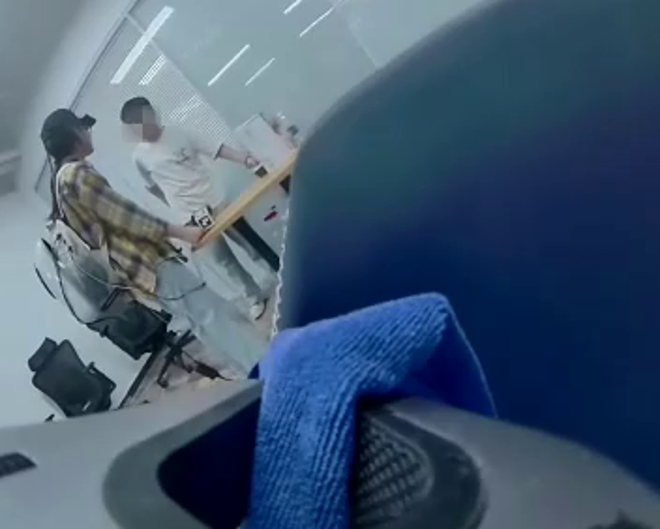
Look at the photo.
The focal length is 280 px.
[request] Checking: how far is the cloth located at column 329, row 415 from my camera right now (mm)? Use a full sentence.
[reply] The cloth located at column 329, row 415 is at a depth of 74 mm.
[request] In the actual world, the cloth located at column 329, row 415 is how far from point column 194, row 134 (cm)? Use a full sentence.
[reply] The distance from the cloth located at column 329, row 415 to point column 194, row 134 is 220.2 cm.
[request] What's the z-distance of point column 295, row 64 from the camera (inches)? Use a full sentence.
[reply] The range from the camera to point column 295, row 64 is 62.4 in.
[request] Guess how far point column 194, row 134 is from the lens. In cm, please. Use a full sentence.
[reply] Point column 194, row 134 appears at a camera distance of 177.9 cm.
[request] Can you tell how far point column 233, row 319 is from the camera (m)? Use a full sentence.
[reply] From where the picture was taken, point column 233, row 319 is about 1.266 m away.
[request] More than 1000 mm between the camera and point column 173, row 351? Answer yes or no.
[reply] Yes.
